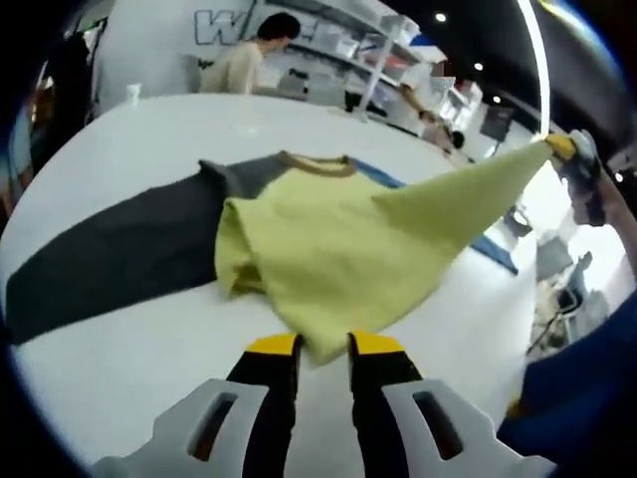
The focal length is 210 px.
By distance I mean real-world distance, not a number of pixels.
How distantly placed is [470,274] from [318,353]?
254mm

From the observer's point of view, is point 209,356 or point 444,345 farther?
point 444,345

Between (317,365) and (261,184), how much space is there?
0.646 feet

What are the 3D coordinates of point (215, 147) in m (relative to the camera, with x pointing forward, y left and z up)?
(0.278, 0.169, 0.143)

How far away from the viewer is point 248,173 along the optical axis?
0.792ft

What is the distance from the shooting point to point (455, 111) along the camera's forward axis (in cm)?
308.4

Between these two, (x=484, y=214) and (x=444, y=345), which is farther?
(x=484, y=214)

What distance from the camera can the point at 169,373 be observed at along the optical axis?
0.079 meters

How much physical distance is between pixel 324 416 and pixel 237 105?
29.86 inches

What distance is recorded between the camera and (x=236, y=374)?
6.4 cm

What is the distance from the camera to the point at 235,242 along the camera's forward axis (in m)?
0.146

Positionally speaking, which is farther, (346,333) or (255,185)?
(255,185)

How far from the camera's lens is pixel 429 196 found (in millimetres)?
185

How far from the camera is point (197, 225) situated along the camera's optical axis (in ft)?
0.527

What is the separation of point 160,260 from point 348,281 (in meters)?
0.147

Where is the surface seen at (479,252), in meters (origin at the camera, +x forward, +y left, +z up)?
(0.319, -0.292, -0.024)

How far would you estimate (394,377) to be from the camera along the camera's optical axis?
2.53 inches

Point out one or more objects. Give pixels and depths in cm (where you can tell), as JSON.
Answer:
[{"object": "white table", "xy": [120, 368]}, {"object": "dark grey sleeve", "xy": [110, 258]}, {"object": "small white bottle", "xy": [132, 95]}, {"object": "yellow-green garment", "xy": [328, 250]}, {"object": "brown collar", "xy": [316, 164], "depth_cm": 31.2}, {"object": "blue template", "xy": [494, 250], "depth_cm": 35.0}]
